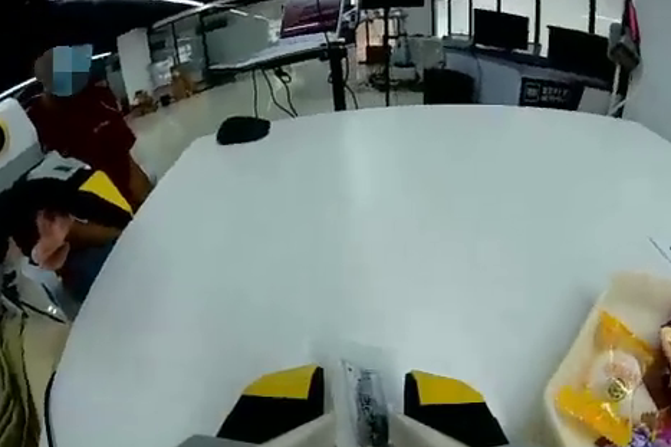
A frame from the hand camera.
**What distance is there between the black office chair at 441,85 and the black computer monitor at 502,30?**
82.0 centimeters

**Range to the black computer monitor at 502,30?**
199.5 centimeters

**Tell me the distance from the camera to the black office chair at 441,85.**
224.0 centimeters

